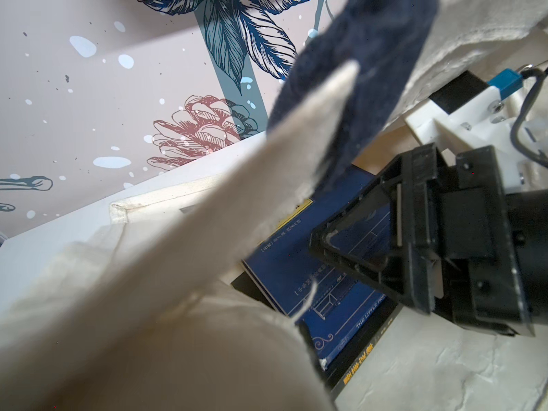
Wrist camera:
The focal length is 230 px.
**Question:** How far from the camera would you say the spot at column 464, row 250 is in centimeters? Return JSON.
**Answer:** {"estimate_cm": 8.9}

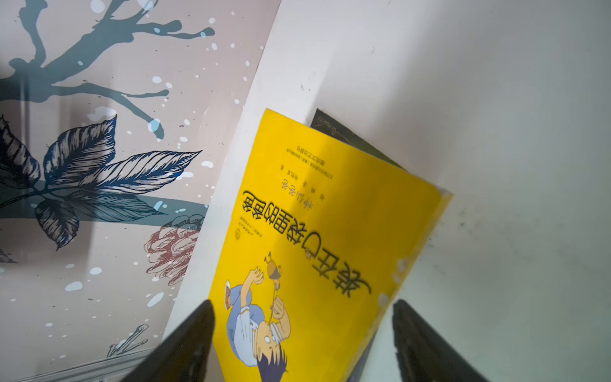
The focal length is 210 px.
**Question:** How far from the camera would you say the spot at column 130, row 146 is in centimeters? Return JSON.
**Answer:** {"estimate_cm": 45.5}

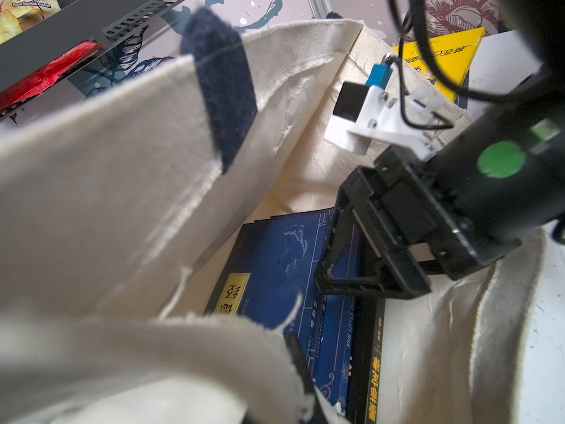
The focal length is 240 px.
**Question:** How far from the camera would you say the spot at column 24, row 72 is in centimeters? Return JSON.
**Answer:** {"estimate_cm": 30.9}

